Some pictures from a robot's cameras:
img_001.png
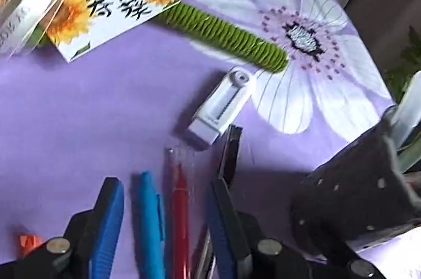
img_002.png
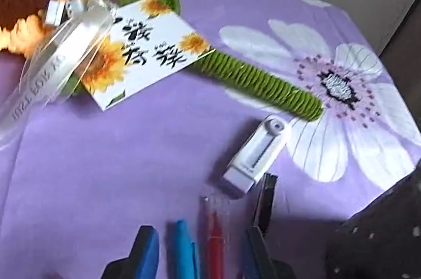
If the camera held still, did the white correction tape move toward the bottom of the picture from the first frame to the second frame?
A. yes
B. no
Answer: A. yes
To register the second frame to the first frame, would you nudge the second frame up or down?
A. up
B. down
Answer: A. up
